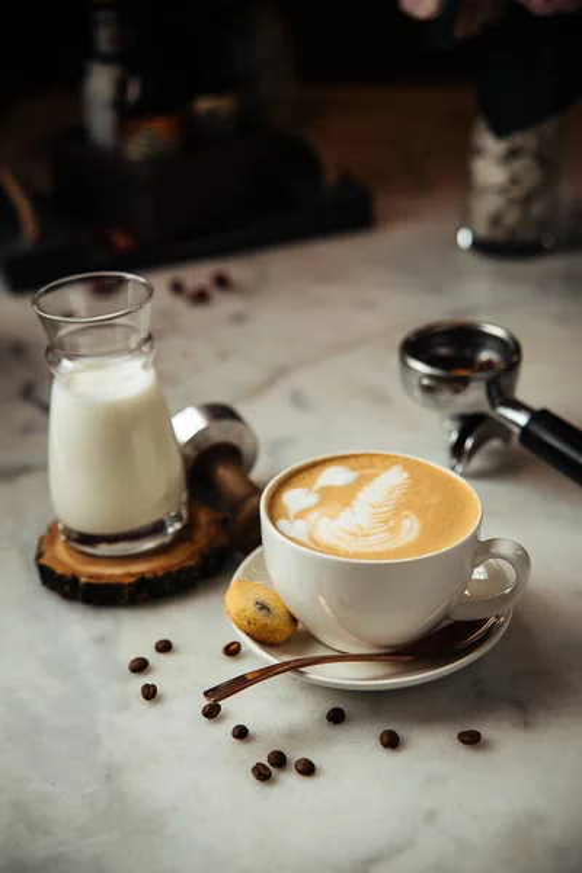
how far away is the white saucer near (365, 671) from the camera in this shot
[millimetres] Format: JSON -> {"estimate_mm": 787}
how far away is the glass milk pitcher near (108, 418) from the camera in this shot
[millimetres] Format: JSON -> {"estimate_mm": 858}
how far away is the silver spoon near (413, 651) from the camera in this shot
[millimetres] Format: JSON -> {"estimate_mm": 794}
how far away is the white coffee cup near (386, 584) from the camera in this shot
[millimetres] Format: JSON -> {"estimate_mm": 766}
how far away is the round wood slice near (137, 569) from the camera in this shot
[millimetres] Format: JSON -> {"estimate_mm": 876}
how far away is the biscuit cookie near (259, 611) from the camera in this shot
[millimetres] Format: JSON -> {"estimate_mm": 801}
